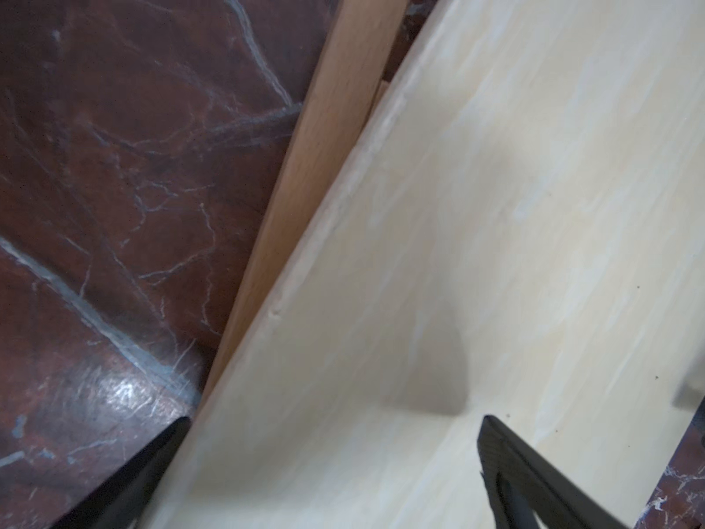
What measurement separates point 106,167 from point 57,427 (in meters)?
0.091

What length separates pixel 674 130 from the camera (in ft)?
0.403

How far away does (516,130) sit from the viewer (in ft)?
0.286

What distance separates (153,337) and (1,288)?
0.158ft

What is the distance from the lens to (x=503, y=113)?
84 millimetres

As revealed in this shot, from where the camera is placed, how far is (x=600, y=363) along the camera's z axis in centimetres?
13.8

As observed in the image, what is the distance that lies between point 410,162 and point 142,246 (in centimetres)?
9.7

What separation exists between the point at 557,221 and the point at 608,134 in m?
0.033

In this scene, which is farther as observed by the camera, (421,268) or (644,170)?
(644,170)

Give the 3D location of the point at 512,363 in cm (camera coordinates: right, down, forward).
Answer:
(5.7, 3.3, 10.9)

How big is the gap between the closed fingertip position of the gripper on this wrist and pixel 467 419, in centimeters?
4.6

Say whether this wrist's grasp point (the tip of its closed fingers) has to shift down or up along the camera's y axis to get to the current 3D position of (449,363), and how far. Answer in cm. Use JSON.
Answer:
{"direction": "up", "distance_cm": 2.1}

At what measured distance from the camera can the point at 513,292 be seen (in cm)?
10.2

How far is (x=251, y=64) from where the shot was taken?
10.8 cm

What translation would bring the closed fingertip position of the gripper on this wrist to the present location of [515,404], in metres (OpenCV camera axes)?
(0.066, -0.001, 0.020)

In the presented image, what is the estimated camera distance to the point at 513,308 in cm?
10.3

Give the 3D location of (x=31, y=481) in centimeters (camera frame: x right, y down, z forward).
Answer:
(-11.8, 7.5, 10.3)

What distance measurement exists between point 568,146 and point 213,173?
120mm

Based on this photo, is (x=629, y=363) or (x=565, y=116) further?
(x=629, y=363)

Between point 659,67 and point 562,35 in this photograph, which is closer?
point 562,35

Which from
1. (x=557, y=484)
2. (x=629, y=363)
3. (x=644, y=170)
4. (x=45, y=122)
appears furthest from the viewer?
(x=629, y=363)

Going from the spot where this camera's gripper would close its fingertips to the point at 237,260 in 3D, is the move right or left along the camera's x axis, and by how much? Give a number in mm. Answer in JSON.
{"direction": "left", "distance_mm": 41}

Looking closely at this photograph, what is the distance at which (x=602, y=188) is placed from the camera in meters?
0.109

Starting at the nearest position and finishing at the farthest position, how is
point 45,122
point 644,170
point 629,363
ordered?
point 45,122, point 644,170, point 629,363

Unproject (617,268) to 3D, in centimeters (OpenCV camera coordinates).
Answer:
(10.7, 0.2, 12.7)

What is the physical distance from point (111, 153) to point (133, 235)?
0.027m

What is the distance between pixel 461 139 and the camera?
0.265ft
